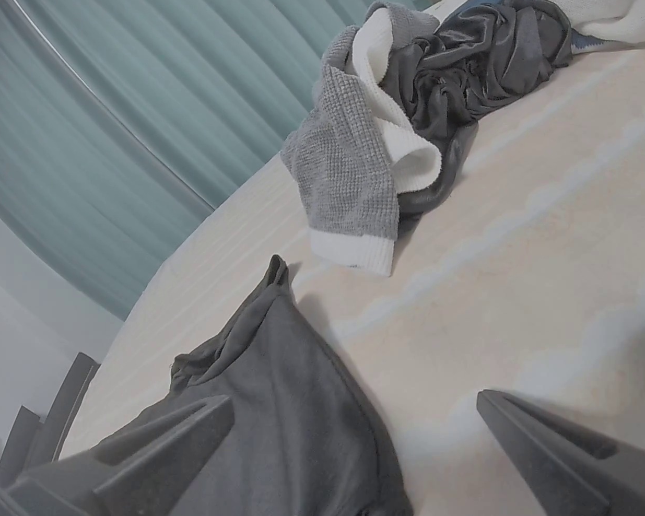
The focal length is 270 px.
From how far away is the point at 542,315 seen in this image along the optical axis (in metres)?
0.09

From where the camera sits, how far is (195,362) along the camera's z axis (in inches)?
9.00

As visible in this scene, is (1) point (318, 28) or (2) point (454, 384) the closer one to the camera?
(2) point (454, 384)

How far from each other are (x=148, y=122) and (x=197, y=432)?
1.77 m

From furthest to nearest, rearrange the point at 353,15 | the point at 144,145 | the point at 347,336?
the point at 144,145
the point at 353,15
the point at 347,336

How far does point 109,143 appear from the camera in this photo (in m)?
1.36

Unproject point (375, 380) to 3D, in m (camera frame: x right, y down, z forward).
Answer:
(0.025, 0.060, 0.123)

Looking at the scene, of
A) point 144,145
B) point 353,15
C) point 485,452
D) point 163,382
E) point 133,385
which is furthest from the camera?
point 144,145

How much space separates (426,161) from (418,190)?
0.02 meters

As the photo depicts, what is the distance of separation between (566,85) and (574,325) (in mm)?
230

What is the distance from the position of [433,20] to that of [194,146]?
1524mm

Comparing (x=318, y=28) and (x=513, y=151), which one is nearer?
(x=513, y=151)

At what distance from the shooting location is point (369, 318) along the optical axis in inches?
6.06

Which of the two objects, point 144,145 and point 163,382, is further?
point 144,145

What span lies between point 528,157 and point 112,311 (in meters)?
3.01

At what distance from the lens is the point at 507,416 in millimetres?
64

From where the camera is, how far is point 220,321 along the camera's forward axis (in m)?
0.30

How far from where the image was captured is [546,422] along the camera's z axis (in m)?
0.05

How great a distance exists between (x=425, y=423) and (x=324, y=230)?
0.16 meters

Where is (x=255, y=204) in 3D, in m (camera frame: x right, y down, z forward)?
(-0.159, -0.125, 0.626)

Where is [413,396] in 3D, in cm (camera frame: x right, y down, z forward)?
(3.9, 6.0, 10.5)

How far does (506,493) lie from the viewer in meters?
0.06

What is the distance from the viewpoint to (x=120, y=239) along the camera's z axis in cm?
177.6
